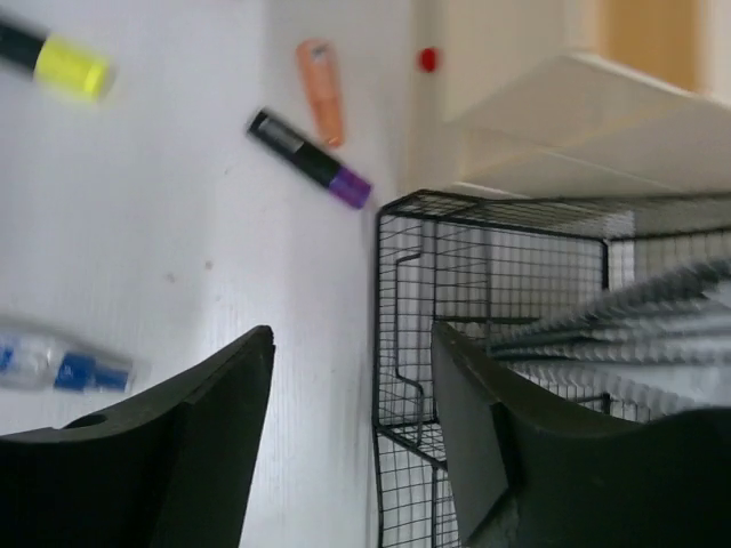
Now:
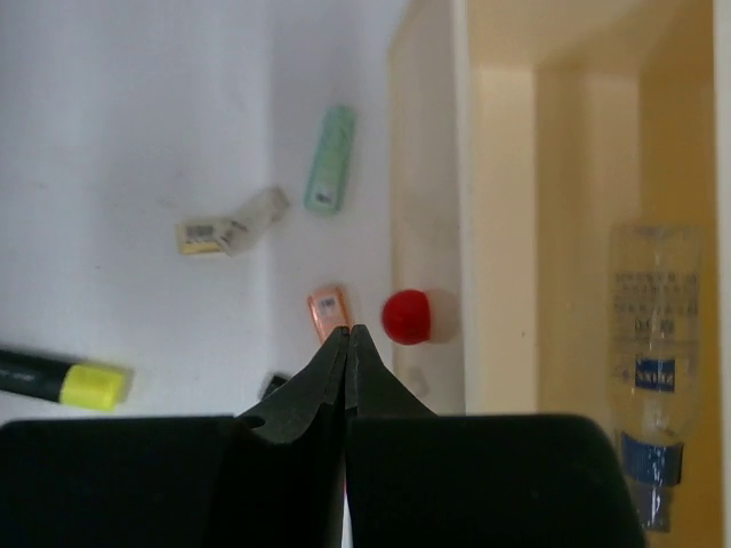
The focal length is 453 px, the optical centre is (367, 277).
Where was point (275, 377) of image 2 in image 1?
[261, 112]
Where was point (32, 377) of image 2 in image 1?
[1, 32]
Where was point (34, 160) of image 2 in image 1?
out of view
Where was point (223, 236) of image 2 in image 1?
out of view
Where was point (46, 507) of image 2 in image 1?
on the gripper
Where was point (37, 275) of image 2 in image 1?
out of view
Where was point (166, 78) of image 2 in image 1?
out of view
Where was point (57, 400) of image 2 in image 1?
[33, 66]
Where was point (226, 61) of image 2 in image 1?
out of view
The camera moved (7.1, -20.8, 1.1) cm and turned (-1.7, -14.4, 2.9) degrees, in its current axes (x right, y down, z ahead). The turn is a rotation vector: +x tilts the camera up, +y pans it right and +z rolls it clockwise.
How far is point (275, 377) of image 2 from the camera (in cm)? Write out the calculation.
In image 1: (261, 112)
Lens distortion: small
With the camera's turn undone = (261, 112) rotated by (1.7, 14.4, -2.9) degrees = (368, 104)
Shift in y = 104 − 377 = -273 px
Pixels from centre = 104 − 277 = -173 px
Depth = (focal length × move down − pixels from centre × move ahead) / shift = (453 × (-20.8) − (-173) × 1.1) / (-273) = (-9422.4 − (-190.3)) / (-273) = -9232.1 / (-273) = 33.8 cm
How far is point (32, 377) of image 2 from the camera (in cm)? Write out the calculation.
In image 1: (1, 32)
Lens distortion: small
With the camera's turn undone = (1, 32) rotated by (1.7, 14.4, -2.9) degrees = (147, 66)
Shift in y = 66 − 377 = -311 px
Pixels from centre = 66 − 277 = -211 px
Depth = (focal length × move down − pixels from centre × move ahead) / shift = (453 × (-20.8) − (-211) × 1.1) / (-311) = (-9422.4 − (-232.1)) / (-311) = -9190.3 / (-311) = 29.6 cm
